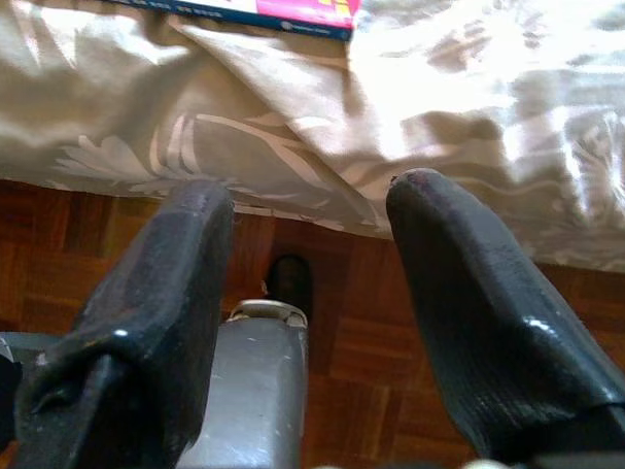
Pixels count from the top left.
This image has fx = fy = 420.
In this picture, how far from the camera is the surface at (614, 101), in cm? 23.7 cm
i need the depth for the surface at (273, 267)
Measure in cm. 68.5 cm
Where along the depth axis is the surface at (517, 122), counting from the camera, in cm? 23.4 cm
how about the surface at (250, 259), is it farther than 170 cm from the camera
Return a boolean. false
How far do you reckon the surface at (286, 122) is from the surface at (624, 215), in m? 0.237 m
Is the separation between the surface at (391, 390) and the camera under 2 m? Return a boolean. true
